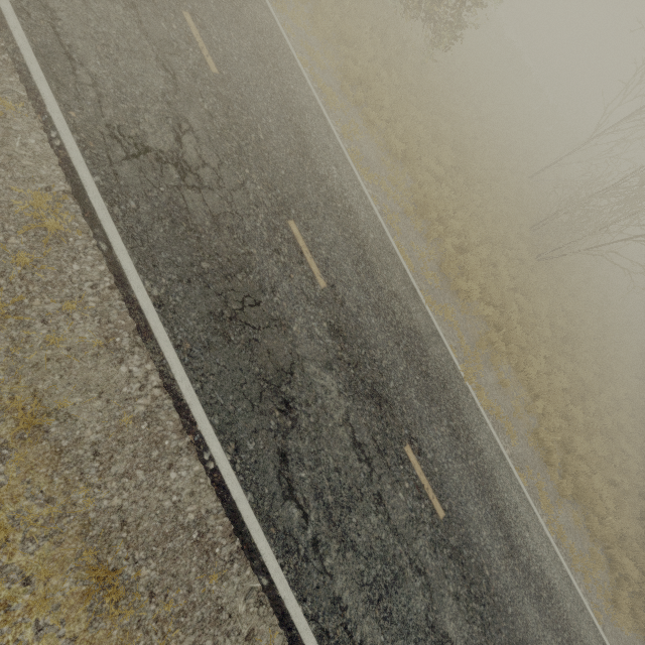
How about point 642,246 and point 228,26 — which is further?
point 642,246

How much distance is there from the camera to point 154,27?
7203 mm

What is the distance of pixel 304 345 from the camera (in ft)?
21.9

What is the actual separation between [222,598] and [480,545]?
20.0 feet

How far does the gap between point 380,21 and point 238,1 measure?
8707mm

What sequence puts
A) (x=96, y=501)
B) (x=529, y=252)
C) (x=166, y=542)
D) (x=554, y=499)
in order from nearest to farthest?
(x=96, y=501), (x=166, y=542), (x=554, y=499), (x=529, y=252)

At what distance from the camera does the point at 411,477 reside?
7.12m

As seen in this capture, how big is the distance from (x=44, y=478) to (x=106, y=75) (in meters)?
7.06

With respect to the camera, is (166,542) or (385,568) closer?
(166,542)

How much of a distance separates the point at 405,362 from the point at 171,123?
751cm

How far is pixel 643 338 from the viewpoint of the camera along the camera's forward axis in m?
25.2

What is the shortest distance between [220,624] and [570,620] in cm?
991

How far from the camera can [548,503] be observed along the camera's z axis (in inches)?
398

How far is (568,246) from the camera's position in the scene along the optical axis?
16656 millimetres

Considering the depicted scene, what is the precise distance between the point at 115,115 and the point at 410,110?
12.4 m

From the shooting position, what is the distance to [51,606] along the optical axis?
3750mm

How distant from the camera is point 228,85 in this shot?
7930 millimetres

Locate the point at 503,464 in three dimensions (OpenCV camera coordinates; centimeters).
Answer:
(528, 413, 941)

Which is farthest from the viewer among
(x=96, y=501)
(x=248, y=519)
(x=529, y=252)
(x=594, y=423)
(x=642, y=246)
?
(x=642, y=246)

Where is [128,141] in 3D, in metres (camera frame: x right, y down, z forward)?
(-3.61, -3.36, 6.00)

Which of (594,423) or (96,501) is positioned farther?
(594,423)

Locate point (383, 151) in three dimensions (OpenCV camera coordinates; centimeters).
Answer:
(224, -627, 1184)

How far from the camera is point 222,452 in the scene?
5.19 meters
